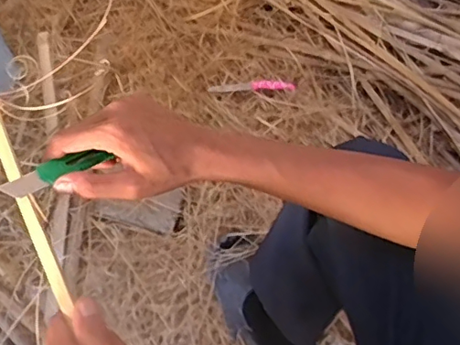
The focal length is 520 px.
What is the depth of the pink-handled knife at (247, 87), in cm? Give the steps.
Edges: (208, 88), (295, 85)
True size parallel to the image plane: about 19.0 cm
Size in pixels = sqrt((295 - 208)^2 + (88 - 85)^2) = 87 px
Depth = focal length * true size / size in pixels = 520 * 19.0 / 87 = 113.6 cm
